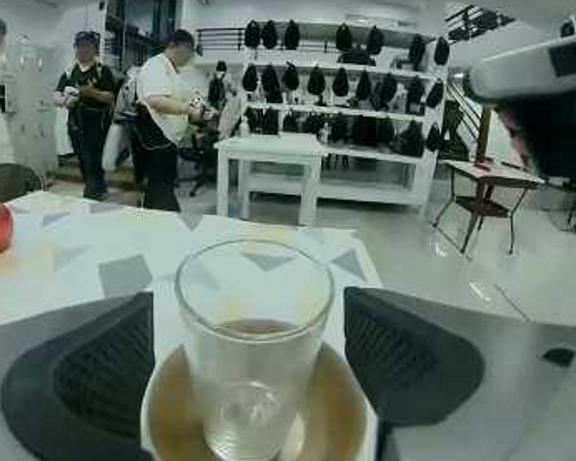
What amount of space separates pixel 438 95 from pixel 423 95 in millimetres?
209

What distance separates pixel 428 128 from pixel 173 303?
284.0cm

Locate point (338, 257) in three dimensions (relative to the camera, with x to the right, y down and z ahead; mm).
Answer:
(74, 40, 373)

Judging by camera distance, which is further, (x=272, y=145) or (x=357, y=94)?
(x=357, y=94)

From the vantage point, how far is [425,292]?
5.360 feet

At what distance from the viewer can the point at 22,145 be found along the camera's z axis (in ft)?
6.490

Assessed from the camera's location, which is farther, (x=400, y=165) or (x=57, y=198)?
(x=400, y=165)

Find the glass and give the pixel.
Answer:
(253, 333)

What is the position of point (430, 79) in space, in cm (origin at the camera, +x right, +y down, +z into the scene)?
(145.9, -140.4, 204.6)

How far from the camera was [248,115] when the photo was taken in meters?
2.210

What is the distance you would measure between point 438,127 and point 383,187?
3.087 feet

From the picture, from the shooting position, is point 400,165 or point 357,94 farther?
point 400,165

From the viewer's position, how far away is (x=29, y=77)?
5.653 feet

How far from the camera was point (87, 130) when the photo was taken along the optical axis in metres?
1.527

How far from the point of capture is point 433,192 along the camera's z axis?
354.2cm

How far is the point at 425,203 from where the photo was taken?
269.3 cm

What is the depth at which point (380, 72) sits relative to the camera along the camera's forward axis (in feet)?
6.620

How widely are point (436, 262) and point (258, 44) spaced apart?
2461 millimetres
